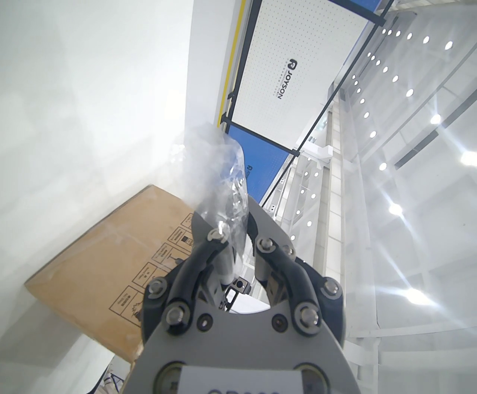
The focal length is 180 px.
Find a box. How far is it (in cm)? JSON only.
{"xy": [112, 261], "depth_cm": 24.3}
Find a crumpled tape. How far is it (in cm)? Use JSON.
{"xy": [223, 194], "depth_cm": 10.9}
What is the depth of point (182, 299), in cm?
6.6
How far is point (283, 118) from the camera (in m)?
2.24
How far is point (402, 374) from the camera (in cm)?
300.4
